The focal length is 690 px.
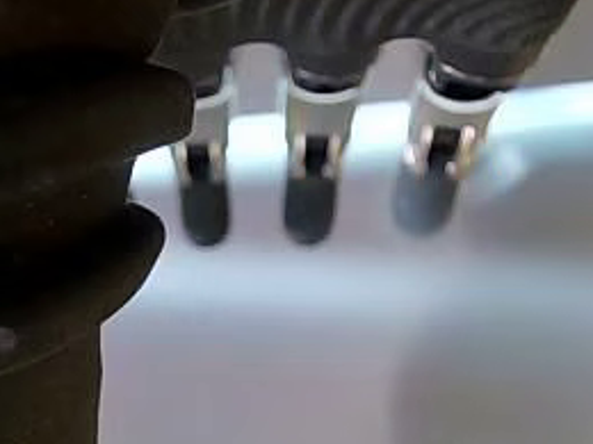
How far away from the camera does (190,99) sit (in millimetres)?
80

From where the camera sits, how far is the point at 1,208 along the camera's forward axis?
0.06 m

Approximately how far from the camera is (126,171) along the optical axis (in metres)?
0.08

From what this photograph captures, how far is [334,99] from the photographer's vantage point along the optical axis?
0.16 m

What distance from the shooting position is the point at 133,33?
0.221 ft

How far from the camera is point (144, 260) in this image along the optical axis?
0.07 meters

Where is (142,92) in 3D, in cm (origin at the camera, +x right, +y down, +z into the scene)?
(-1.5, -1.3, 6.9)

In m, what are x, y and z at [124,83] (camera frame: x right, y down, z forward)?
(-0.016, -0.013, 0.066)

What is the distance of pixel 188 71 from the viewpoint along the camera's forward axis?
13.0 cm

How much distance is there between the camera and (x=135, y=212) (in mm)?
77

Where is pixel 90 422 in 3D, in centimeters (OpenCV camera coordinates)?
(-2.4, 2.4, 7.7)

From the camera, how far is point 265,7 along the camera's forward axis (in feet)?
0.35
